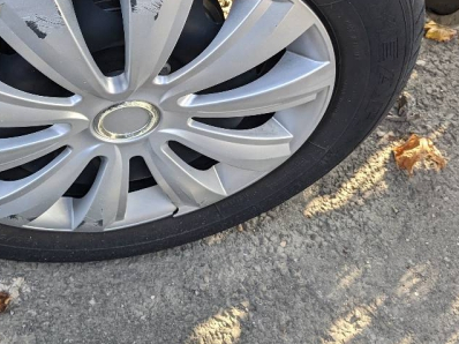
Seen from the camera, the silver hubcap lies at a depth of 104 centimetres.
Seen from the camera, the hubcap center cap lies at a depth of 107 centimetres.
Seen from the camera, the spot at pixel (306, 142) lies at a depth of 116 centimetres.
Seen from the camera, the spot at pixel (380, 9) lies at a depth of 102 centimetres.
